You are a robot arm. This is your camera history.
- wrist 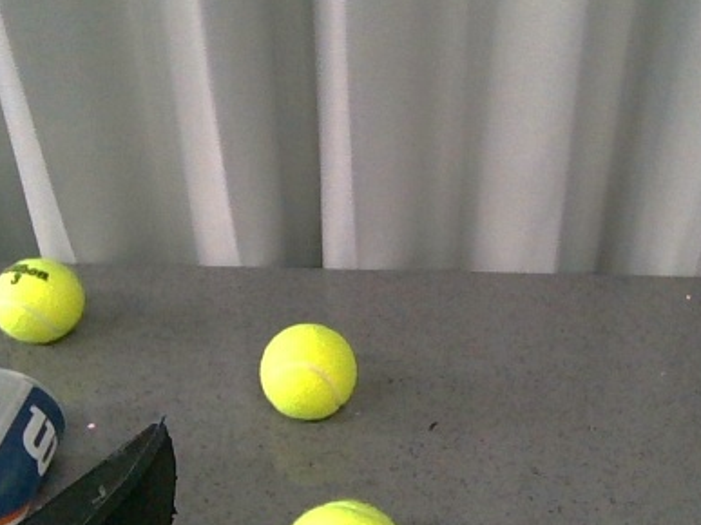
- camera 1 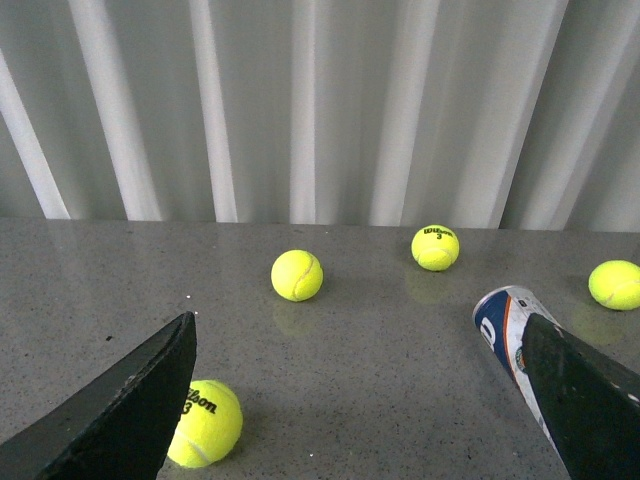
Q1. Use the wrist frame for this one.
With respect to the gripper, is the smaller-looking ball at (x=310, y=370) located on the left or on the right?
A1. left

